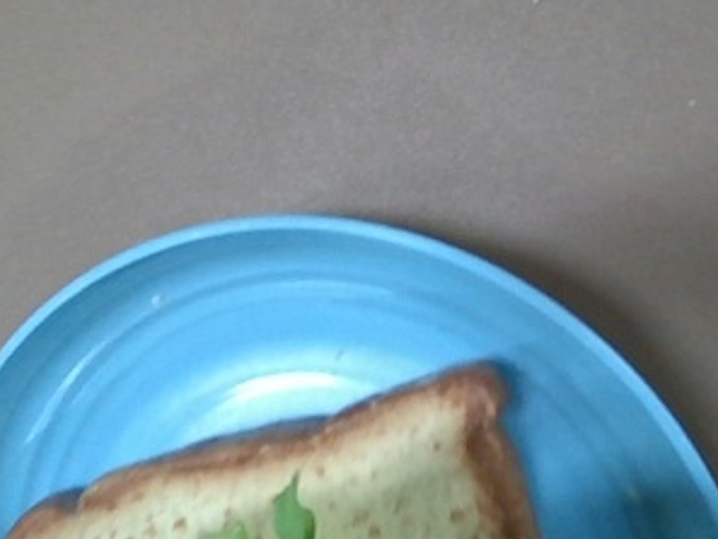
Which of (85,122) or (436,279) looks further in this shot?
(85,122)

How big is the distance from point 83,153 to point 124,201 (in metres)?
0.019

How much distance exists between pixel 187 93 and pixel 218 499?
0.117m

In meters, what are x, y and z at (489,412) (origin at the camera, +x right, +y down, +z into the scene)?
(0.028, 0.031, 0.204)

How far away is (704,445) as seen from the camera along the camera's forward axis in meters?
0.228

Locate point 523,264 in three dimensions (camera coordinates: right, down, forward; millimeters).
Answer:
(42, -1, 237)

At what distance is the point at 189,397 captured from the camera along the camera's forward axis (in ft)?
0.806

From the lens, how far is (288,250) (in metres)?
0.228

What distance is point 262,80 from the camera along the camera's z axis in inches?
9.89

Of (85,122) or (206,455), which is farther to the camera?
(85,122)

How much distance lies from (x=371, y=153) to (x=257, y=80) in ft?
0.122

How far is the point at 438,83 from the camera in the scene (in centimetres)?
23.8

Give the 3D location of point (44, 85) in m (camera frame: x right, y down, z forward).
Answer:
(-0.091, -0.053, 0.270)

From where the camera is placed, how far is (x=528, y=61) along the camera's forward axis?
0.231 meters

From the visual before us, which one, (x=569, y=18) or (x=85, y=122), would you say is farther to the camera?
(x=85, y=122)

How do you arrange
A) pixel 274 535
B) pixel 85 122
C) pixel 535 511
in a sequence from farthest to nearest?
pixel 85 122
pixel 535 511
pixel 274 535

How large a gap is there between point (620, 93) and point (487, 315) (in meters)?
0.063

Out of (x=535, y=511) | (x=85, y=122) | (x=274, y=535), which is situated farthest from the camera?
(x=85, y=122)

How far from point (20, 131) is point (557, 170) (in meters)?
0.155

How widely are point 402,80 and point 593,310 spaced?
7.6cm

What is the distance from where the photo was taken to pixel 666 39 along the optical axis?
221 millimetres

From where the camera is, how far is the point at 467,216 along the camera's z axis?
0.239m

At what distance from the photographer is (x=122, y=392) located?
249 millimetres
